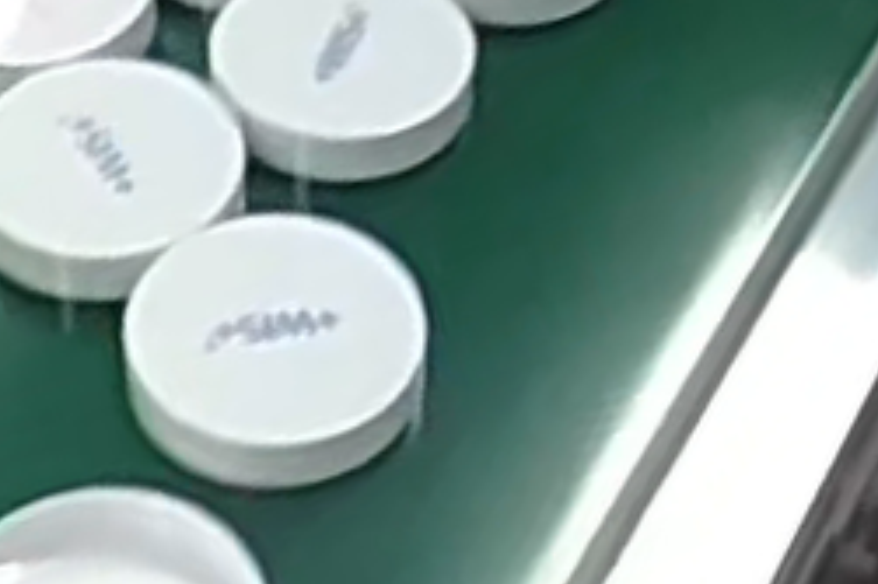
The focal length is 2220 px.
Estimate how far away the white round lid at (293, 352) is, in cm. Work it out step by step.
Endpoints: (122, 352), (429, 352)
Actual size ≈ 8.0 cm
Size in the image = 429 - 122 = 307 px
Distance = focal length × actual size / size in the image = 2220 × 8.0 / 307 = 57.9 cm
